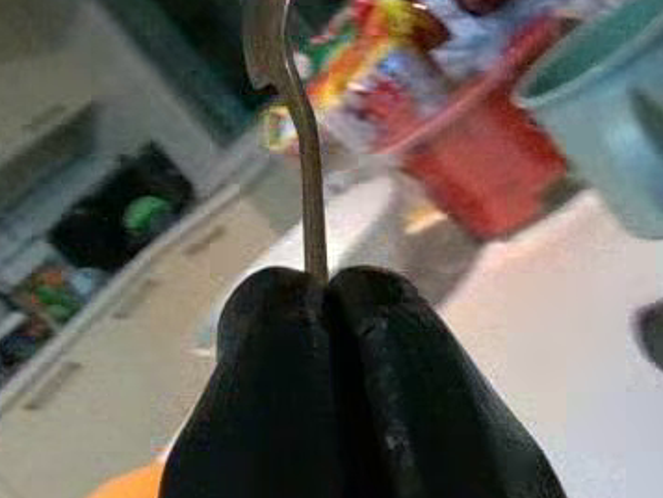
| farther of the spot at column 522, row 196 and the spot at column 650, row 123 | spot at column 522, row 196 |
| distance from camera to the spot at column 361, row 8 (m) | 0.562 |
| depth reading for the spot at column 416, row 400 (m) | 0.068 |
